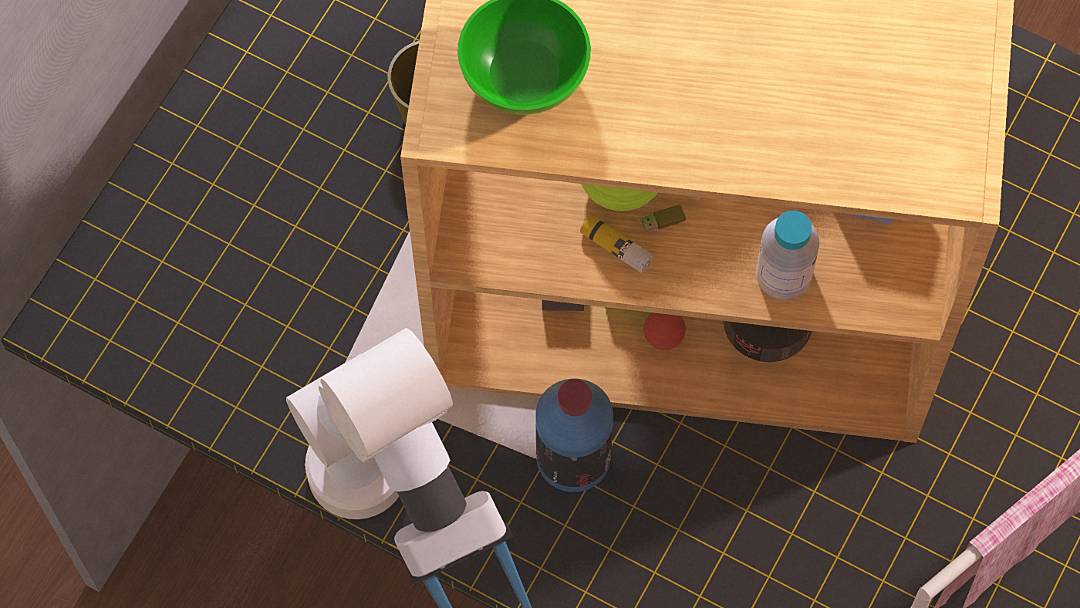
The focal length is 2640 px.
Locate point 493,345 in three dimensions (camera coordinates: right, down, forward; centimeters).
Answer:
(-4.4, 3.9, 251.1)

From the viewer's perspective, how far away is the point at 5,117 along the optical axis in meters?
2.443

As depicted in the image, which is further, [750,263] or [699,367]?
[699,367]

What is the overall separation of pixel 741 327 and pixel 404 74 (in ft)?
1.382

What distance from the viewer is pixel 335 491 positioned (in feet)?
7.984

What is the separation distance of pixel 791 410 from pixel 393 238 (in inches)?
16.57

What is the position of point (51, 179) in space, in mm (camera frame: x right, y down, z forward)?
(-483, -123, 2611)

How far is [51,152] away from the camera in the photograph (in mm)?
2579

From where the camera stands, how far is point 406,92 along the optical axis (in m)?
2.597

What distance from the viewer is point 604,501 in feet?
8.088

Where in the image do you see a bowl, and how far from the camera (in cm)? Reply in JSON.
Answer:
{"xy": [524, 54], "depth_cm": 207.5}

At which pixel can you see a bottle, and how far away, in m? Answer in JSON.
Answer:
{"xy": [788, 255], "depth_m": 2.192}

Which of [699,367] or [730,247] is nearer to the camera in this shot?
[730,247]

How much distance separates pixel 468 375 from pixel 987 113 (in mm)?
644

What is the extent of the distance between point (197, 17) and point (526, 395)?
1.919 feet

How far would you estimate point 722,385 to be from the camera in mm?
2494

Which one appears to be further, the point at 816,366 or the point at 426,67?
the point at 816,366

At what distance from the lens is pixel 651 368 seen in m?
2.501

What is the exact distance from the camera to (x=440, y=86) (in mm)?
2069
